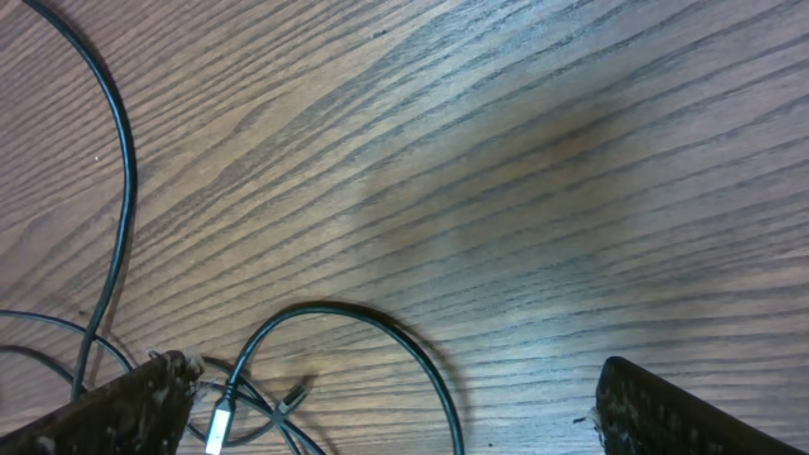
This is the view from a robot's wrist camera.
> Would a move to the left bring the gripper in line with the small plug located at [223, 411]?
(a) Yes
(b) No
a
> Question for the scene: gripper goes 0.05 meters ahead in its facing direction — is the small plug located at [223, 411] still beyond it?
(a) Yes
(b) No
a
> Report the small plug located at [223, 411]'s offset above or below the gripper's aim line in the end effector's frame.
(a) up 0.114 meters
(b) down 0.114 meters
b
